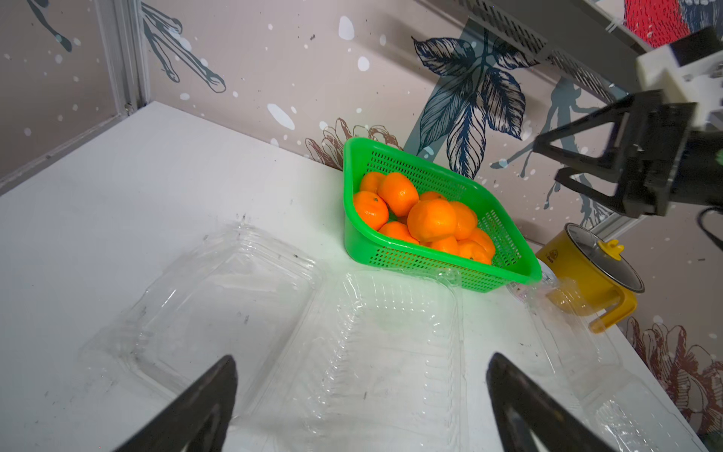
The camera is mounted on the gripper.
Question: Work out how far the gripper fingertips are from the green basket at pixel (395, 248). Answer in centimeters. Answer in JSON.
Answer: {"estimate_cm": 25.2}

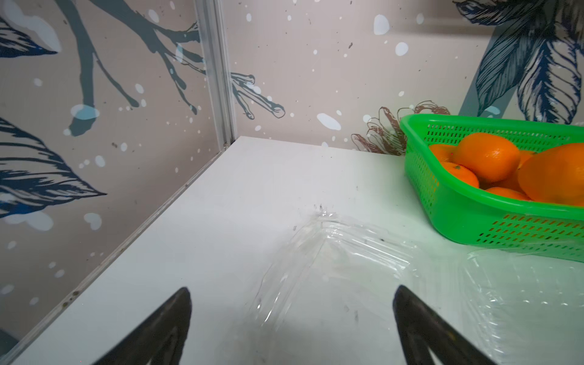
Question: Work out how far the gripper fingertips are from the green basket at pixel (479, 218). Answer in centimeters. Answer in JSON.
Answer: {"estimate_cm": 26.4}

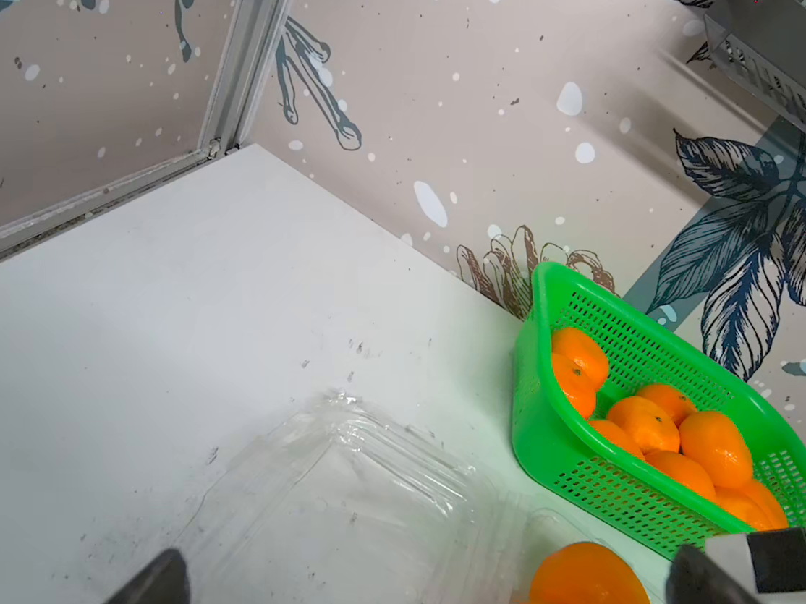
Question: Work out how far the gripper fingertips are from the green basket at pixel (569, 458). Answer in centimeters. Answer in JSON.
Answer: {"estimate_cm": 33.9}

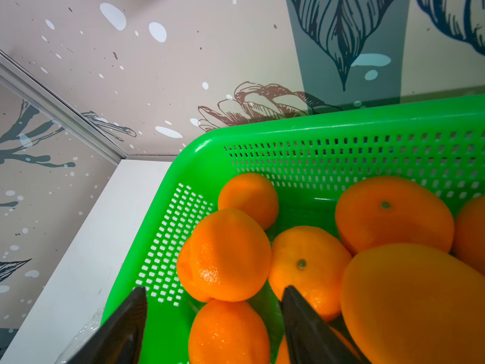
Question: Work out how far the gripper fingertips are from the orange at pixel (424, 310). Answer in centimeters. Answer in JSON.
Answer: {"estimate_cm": 11.0}

